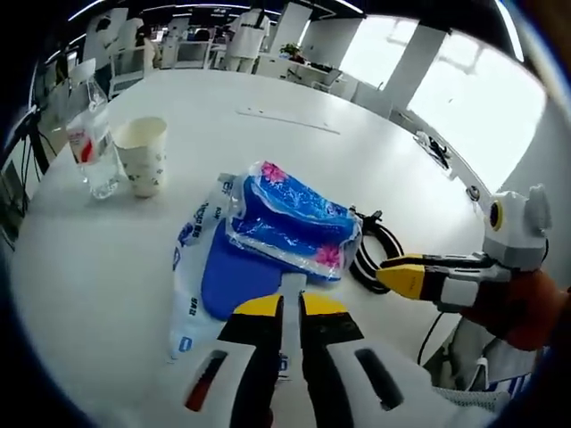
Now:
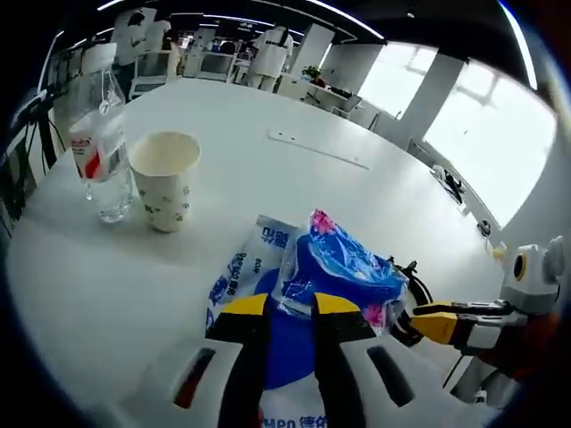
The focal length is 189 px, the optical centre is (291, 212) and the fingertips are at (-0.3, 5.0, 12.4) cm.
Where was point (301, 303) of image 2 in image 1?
[253, 239]
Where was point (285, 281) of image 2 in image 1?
[234, 217]
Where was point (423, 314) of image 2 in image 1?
[389, 266]
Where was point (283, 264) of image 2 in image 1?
[231, 203]
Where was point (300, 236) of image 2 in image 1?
[245, 179]
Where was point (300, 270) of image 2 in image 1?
[248, 209]
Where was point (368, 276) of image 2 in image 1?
[319, 218]
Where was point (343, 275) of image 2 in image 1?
[288, 212]
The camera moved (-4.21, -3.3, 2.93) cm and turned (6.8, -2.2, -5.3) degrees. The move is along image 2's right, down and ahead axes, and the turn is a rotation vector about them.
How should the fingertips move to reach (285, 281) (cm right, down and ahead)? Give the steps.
Same point in image 1: (234, 217)
Lens distortion: too large to triangulate
Depth ≈ 14.2 cm
Right of the camera ≈ -0.5 cm
Down from the camera ≈ 5.4 cm
Offset = (right, down, depth) - fingertips = (-0.5, 5.4, 14.2) - (-0.3, 5.0, 12.4) = (-0.2, 0.4, 1.8) cm
Between the fingers? no
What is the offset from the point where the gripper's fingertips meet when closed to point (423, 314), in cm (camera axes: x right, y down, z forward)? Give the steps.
Same point in image 1: (389, 266)
Lens distortion: too large to triangulate
Depth ≈ 14.5 cm
Right of the camera ≈ 14.3 cm
Down from the camera ≈ 11.0 cm
Offset = (right, down, depth) - fingertips = (14.3, 11.0, 14.5) - (-0.3, 5.0, 12.4) = (14.6, 6.0, 2.1) cm
Between the fingers? no
